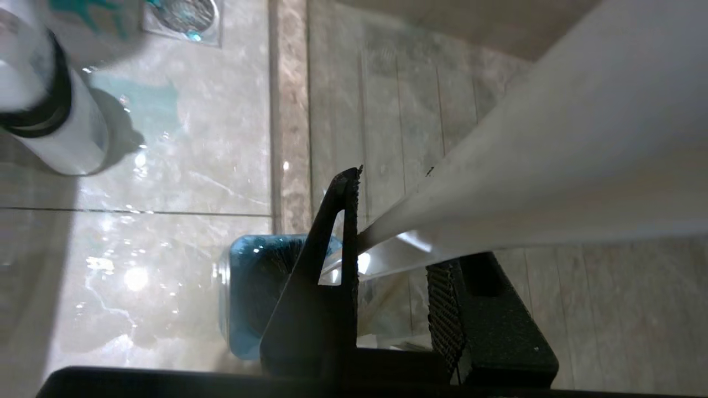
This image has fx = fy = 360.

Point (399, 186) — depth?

The camera is 53.8 centimetres from point (399, 186).

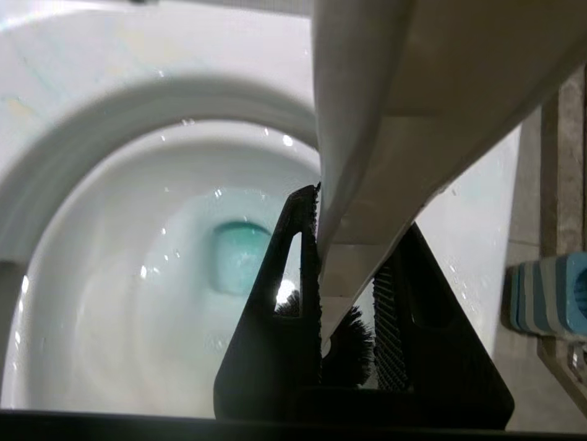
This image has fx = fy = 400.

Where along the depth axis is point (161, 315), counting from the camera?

Roughly 38.0 centimetres from the viewpoint.

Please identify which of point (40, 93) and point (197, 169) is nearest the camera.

Point (40, 93) is closest.

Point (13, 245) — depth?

Point (13, 245) sits about 27.8 centimetres away.

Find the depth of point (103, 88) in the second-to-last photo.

About 42.3 centimetres.

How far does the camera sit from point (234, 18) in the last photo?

The depth is 27.3 centimetres.

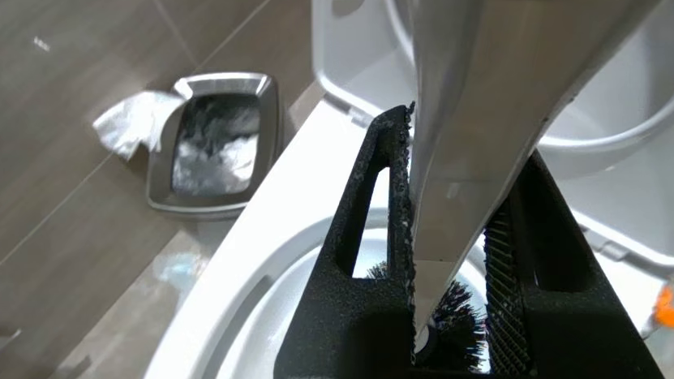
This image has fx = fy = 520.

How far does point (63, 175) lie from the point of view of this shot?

75.6 centimetres from the camera.

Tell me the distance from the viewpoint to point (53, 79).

Its depth is about 66.9 centimetres.

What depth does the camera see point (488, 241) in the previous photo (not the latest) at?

It's roughly 24.5 centimetres from the lens.

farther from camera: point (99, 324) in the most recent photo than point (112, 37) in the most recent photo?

yes

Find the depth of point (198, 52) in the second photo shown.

The depth is 26.8 centimetres.

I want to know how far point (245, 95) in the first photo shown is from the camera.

Depth: 49.1 centimetres.

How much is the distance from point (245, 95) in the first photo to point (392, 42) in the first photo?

About 26.2 centimetres apart.

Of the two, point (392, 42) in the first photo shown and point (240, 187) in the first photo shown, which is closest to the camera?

Point (240, 187) in the first photo shown sits closer.

